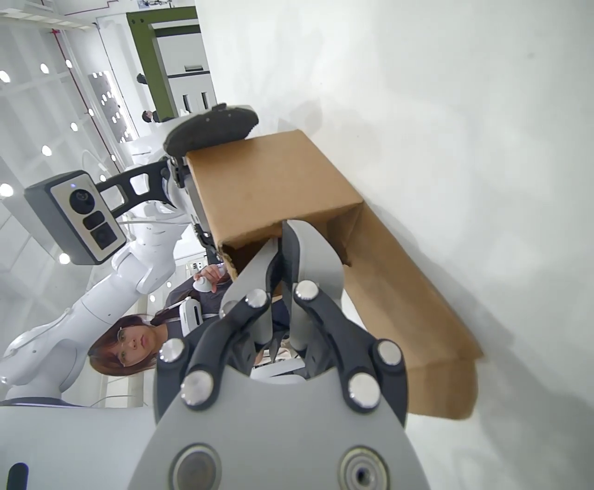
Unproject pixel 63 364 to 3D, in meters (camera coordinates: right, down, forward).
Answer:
(-0.456, 0.259, 0.417)

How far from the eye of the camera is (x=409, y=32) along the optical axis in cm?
6.0

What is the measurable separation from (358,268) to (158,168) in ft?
0.666

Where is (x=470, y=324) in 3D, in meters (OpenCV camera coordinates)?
(0.064, 0.030, 0.073)

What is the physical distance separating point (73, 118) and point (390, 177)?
7656 mm

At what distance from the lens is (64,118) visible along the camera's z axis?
4.702m

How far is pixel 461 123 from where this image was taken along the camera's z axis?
5.6cm

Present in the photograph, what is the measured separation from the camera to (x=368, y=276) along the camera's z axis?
0.125 metres

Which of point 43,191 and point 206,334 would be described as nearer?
point 206,334

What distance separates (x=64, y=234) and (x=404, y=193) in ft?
0.701

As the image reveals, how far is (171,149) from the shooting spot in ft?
0.403

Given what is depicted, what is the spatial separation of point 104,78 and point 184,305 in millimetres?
7294

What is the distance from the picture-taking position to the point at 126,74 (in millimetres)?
5105

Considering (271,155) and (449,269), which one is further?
(271,155)

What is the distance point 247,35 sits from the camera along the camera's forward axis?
0.626ft

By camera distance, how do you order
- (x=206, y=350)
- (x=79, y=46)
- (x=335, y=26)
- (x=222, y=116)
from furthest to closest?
(x=79, y=46), (x=222, y=116), (x=335, y=26), (x=206, y=350)

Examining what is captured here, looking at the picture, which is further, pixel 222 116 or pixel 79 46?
pixel 79 46

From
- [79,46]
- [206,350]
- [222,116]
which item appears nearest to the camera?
[206,350]

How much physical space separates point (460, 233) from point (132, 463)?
0.499 m

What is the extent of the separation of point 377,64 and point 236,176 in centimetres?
8.4

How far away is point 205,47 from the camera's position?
0.406m

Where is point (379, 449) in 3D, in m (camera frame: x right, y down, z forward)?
(0.021, 0.047, 0.046)

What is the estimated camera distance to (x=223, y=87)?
381 millimetres
